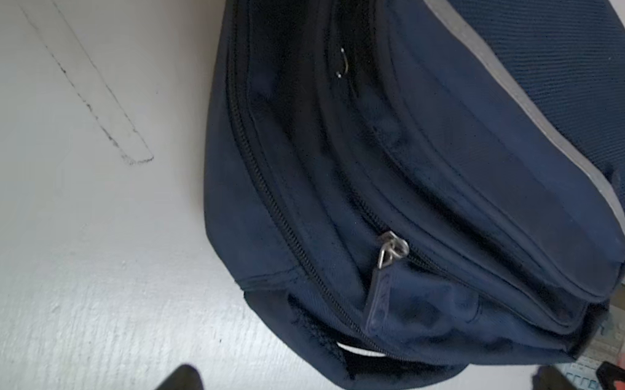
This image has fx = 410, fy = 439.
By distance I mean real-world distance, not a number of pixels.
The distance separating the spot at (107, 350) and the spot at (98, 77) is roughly 0.13 metres.
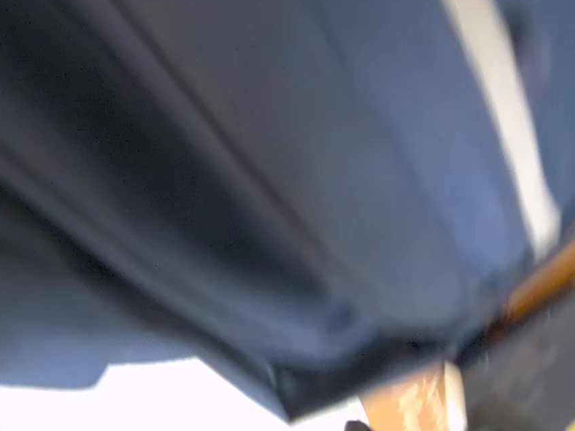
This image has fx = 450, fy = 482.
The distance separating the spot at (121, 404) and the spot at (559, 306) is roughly 0.25 metres.
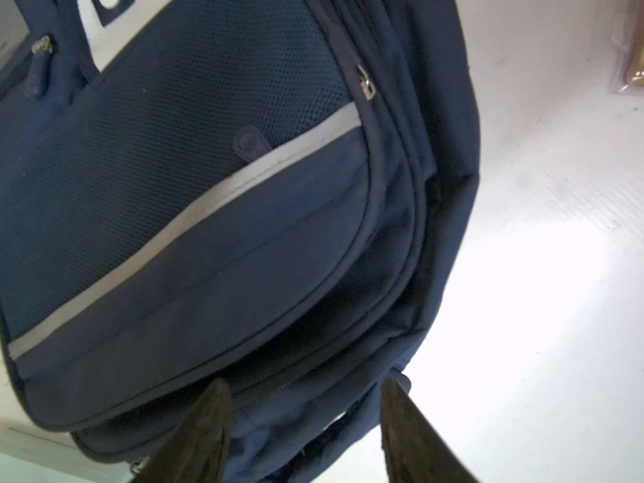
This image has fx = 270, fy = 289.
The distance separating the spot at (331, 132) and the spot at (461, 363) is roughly 0.18 metres.
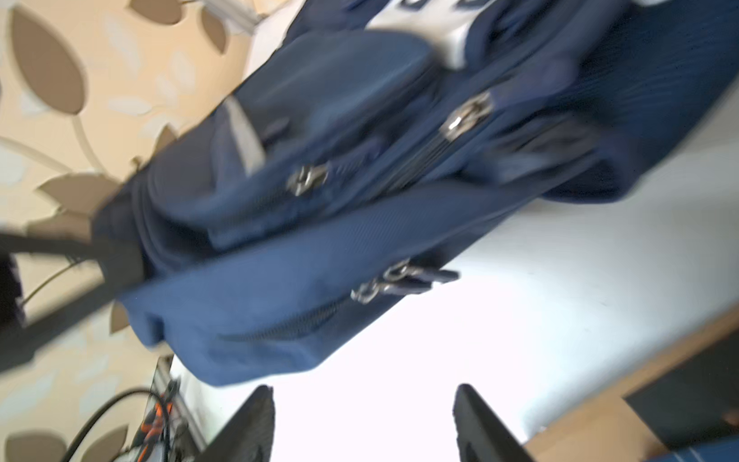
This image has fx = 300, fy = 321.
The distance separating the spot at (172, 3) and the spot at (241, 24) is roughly 0.13 metres.
